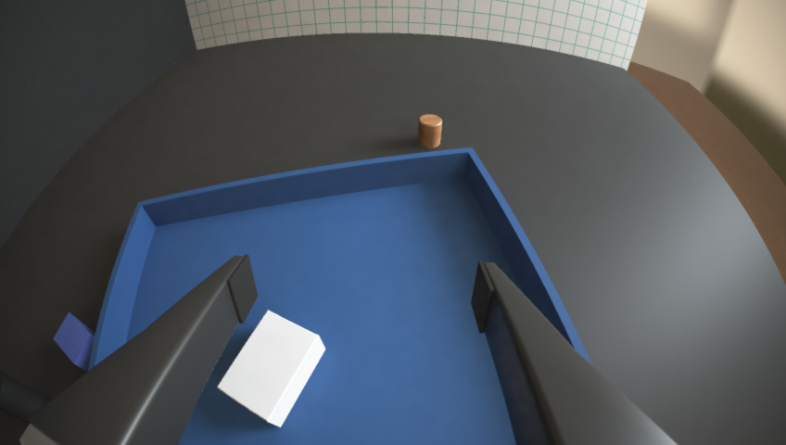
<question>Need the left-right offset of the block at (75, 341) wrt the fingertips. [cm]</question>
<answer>Close to 22.5 cm to the left.</answer>
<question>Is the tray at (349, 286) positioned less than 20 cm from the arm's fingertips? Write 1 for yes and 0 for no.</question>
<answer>1</answer>
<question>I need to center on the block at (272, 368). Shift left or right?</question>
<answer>I'd say left.</answer>
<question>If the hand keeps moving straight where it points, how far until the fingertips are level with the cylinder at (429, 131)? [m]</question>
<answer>Roughly 0.247 m ahead of the tips.</answer>
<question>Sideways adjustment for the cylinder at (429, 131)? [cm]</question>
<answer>Just about 4.6 cm to the right.</answer>
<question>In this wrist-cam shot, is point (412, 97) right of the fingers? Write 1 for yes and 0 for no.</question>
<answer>1</answer>
